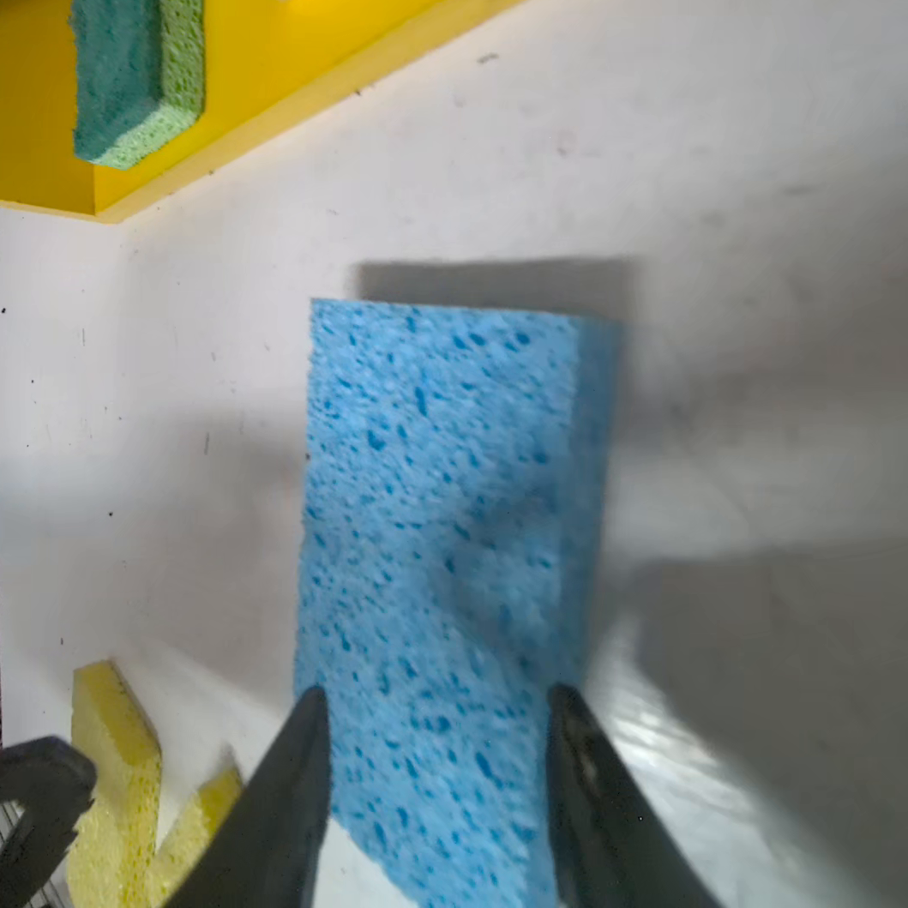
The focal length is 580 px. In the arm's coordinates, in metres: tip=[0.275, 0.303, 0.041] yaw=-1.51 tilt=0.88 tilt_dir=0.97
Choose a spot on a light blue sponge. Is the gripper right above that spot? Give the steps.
Light blue sponge: at (440, 501)
Spot straight below the gripper: (501, 683)
Gap right in the picture ≈ -0.013 m
Gap up in the picture ≈ 0.030 m
Picture right, in the arm's axes = (cos(yaw), sin(yaw)) = (cos(-1.51), sin(-1.51)) = (0.061, -0.998)
Picture up, in the arm's axes = (-sin(yaw), cos(yaw)) = (0.998, 0.061)
Move = gap right × picture right + gap up × picture up = -0.013 × (0.061, -0.998) + 0.030 × (0.998, 0.061) = (0.029, 0.015) m
Goal = tip + move = (0.275, 0.303) + (0.029, 0.015) = (0.304, 0.318) m
Distance to move = √(0.029² + 0.015²) = 0.033 m
Lined up (within 0.02 m)? 0.033 ≥ 0.02, so no
